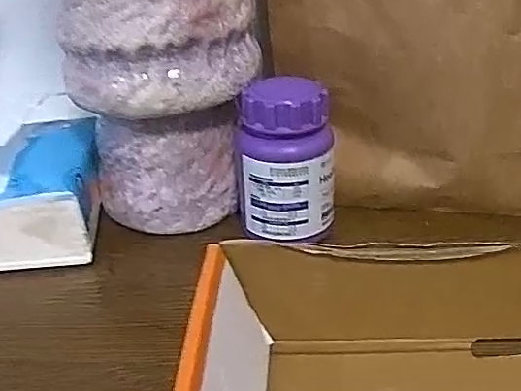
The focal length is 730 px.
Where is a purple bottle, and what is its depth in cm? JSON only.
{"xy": [287, 161], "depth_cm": 44.4}
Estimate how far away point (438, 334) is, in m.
0.385
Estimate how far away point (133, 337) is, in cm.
40.1
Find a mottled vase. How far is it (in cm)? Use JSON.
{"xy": [154, 69], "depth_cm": 41.5}
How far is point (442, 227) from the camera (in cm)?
50.0
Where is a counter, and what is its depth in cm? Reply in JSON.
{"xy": [33, 341], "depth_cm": 39.5}
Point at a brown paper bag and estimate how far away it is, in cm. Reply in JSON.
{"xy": [411, 20], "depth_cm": 44.8}
